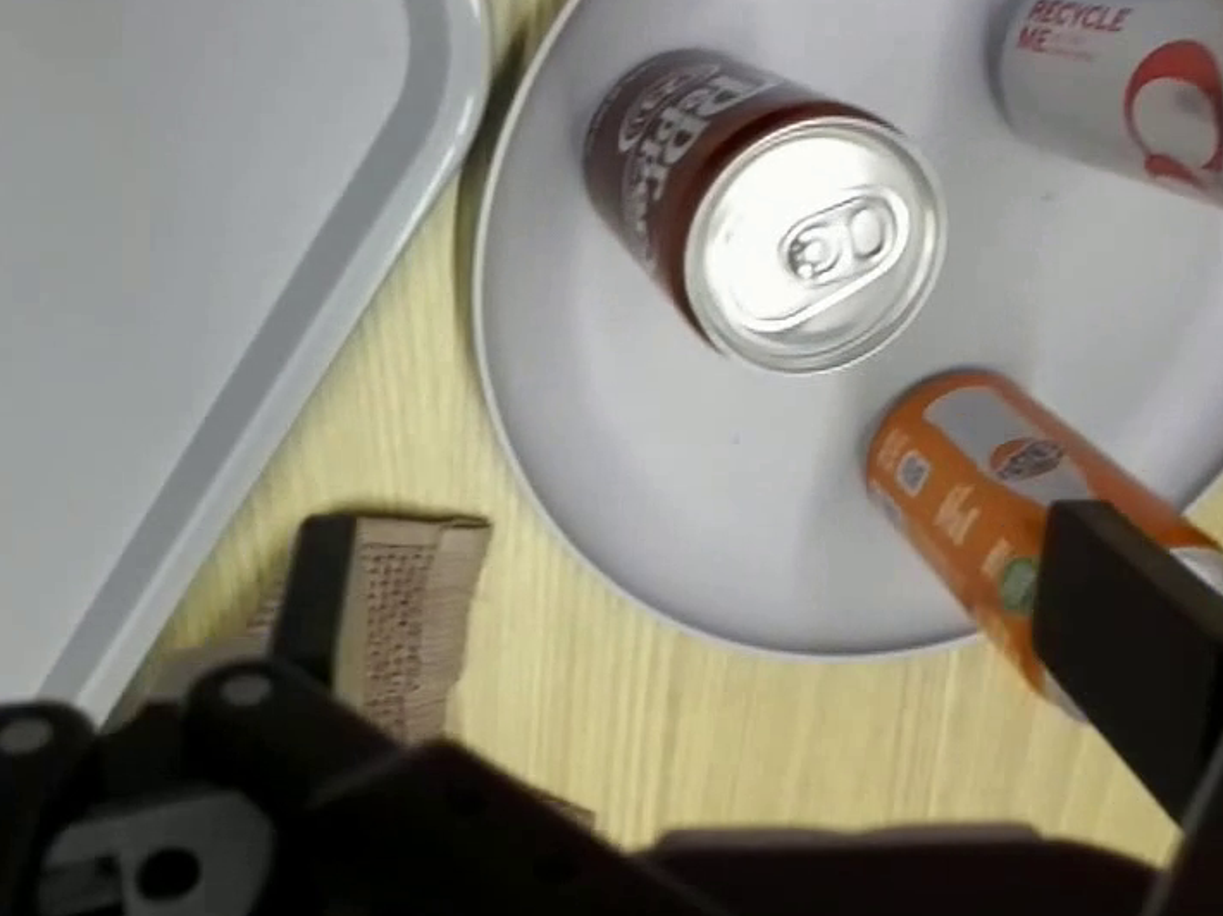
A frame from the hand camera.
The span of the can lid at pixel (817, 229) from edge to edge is 5 centimeters.
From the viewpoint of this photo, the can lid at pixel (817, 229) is 25 centimeters away.
